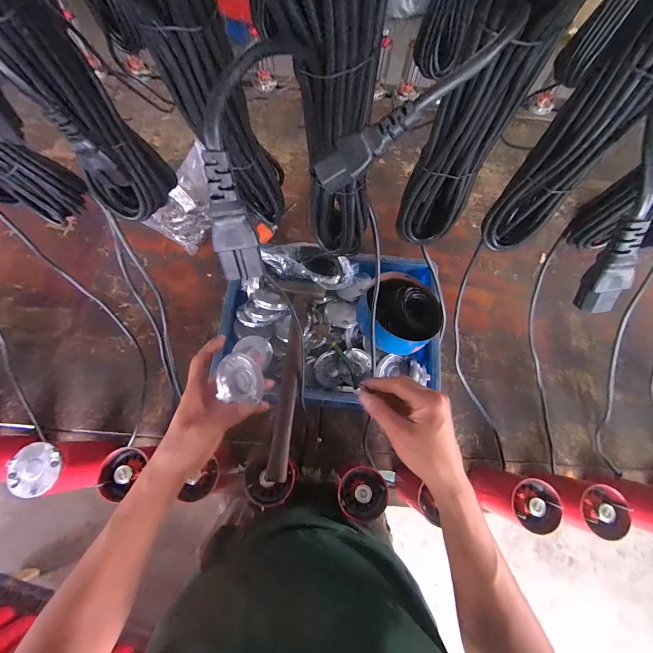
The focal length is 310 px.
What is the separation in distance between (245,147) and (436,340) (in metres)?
0.441

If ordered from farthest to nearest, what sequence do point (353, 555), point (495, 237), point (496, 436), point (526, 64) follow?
1. point (496, 436)
2. point (495, 237)
3. point (353, 555)
4. point (526, 64)

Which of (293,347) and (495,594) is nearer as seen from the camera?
(495,594)

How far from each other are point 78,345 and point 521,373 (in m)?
1.028

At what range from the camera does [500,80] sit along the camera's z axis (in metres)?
0.237

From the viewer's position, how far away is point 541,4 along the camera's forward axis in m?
0.188

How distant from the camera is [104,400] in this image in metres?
0.688

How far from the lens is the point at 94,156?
235 mm

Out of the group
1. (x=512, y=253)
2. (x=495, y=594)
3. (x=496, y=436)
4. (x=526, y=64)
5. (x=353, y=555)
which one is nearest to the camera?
(x=526, y=64)

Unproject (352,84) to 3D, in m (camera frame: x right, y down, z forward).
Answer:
(0.018, -0.173, 0.224)

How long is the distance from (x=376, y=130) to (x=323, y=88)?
0.273ft

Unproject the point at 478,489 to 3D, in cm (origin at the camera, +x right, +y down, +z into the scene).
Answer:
(31.1, 33.4, 64.3)

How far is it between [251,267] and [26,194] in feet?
1.303

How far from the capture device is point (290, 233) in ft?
2.663

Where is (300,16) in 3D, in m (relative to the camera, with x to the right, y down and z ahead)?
(-0.016, -0.186, 0.189)

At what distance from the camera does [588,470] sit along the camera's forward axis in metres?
0.664

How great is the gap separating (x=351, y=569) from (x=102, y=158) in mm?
449

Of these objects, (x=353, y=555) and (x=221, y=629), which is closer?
(x=221, y=629)

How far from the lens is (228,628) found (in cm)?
28.9

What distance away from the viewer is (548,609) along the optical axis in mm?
1380

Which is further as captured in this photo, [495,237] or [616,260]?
[495,237]

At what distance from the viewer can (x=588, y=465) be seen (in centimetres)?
66.2

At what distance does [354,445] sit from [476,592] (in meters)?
0.357
